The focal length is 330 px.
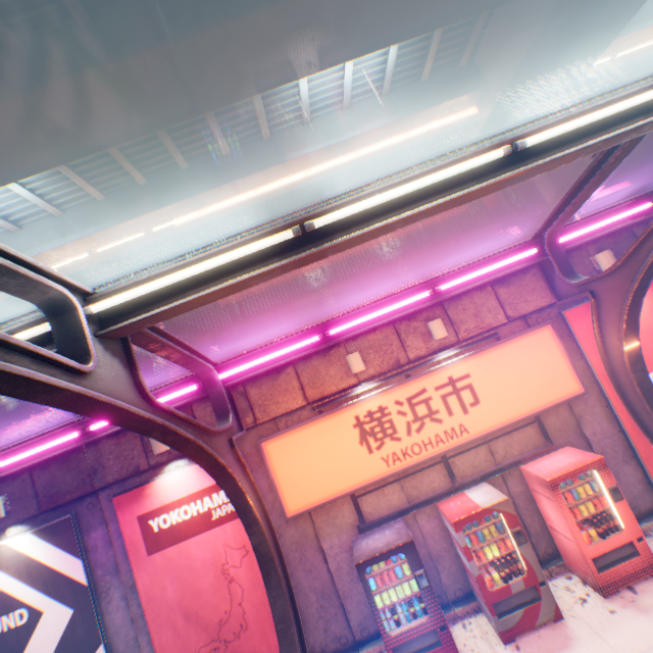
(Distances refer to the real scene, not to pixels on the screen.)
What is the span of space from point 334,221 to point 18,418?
8.41 m

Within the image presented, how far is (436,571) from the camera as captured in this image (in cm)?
659

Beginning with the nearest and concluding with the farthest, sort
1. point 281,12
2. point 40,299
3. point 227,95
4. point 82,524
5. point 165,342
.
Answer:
point 40,299 < point 165,342 < point 82,524 < point 281,12 < point 227,95

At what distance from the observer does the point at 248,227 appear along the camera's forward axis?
4900 centimetres

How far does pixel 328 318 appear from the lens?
7.45m

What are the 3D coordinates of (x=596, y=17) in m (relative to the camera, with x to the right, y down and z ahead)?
(8.55, -9.78, 10.34)

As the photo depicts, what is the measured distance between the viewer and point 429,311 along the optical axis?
7.38 m

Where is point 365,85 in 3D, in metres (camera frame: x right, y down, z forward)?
(1.59, -9.76, 13.20)

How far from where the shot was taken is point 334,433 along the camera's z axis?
22.2 feet

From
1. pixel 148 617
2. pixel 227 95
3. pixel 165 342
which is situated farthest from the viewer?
pixel 227 95

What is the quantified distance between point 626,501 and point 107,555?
423 inches

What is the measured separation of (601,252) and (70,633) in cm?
1341

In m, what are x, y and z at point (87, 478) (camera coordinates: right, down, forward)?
(-5.08, 3.22, 6.94)

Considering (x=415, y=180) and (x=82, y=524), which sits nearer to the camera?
(x=415, y=180)

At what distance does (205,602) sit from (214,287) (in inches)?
263

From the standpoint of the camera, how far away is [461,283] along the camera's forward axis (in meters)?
6.51

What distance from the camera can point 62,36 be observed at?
7.89 metres

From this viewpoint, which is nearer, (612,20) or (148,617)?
(148,617)

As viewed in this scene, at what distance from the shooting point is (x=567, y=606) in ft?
18.5

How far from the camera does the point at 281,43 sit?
8758mm

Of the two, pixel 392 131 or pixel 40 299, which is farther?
pixel 392 131

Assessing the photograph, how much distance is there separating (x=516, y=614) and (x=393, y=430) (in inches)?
138

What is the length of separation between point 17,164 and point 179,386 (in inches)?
338
